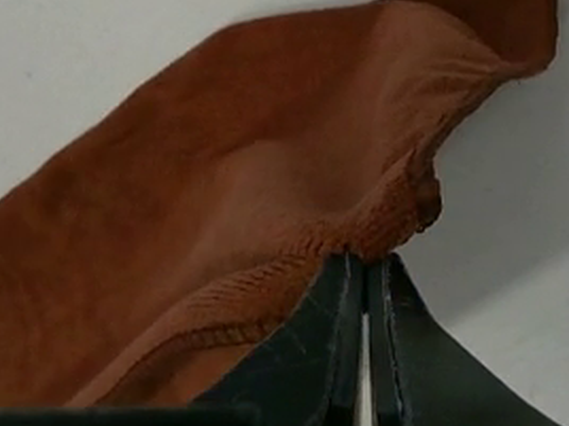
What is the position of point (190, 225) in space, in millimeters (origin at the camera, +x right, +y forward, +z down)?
(-44, 407, 6)

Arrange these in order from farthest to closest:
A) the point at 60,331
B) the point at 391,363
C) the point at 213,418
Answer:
1. the point at 60,331
2. the point at 391,363
3. the point at 213,418

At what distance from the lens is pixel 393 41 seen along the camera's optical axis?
0.35 metres

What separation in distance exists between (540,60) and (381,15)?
72mm

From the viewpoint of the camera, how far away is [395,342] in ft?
0.32

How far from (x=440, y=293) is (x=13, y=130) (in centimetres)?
25.7

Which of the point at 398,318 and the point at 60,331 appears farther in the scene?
the point at 60,331

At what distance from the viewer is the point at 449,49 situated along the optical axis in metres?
0.32

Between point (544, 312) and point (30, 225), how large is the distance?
0.888 ft

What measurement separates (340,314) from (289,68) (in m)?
0.28

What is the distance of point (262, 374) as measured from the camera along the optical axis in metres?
0.09

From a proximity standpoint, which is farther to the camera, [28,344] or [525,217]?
[28,344]

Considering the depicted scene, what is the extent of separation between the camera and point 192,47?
1.359 ft

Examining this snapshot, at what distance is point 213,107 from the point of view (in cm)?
39.9

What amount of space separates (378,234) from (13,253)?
349 millimetres

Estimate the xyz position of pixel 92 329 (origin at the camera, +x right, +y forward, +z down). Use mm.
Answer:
(-99, 452, 60)

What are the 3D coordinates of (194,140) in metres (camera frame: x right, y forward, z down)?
(-0.043, 0.407, -0.035)

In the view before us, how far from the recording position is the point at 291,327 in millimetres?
105

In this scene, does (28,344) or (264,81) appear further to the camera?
(28,344)

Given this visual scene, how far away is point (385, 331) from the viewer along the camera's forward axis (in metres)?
0.10

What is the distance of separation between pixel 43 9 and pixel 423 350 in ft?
1.33

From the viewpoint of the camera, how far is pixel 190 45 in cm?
41.5

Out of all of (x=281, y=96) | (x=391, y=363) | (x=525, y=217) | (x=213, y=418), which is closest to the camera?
(x=213, y=418)
